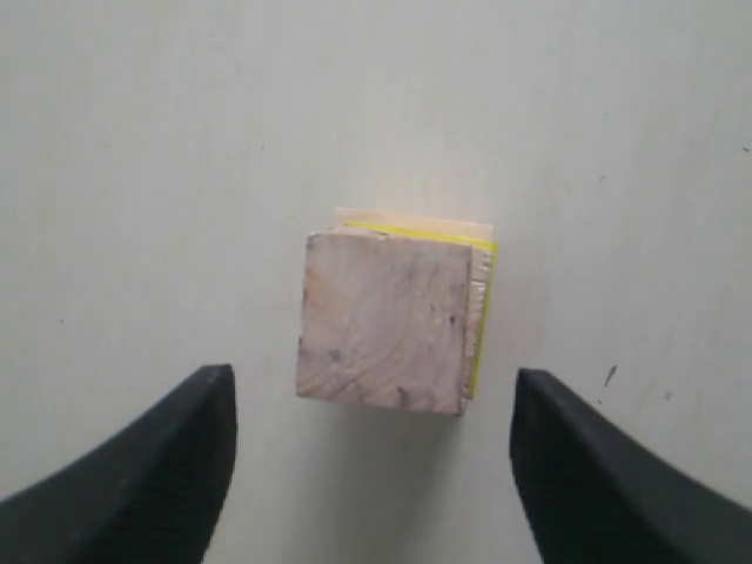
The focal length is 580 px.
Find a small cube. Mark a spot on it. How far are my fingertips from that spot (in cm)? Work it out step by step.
Where the fingertips would meet: at (381, 410), depth ≈ 12.0 cm
Small cube: at (384, 296), depth ≈ 13.4 cm
Ahead = object depth − fingertip depth = 13.4 − 12.0 = 1.4 cm
Right of the fingertips ≈ 0.1 cm
Down from the fingertips ≈ -2.2 cm
Straight-line distance = √(ahead² + right² + down²) = √(1.4² + 0.1² + (-2.2)²) = 2.6 cm
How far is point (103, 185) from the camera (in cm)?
40.2
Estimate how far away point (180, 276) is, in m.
0.388
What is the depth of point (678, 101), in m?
0.342
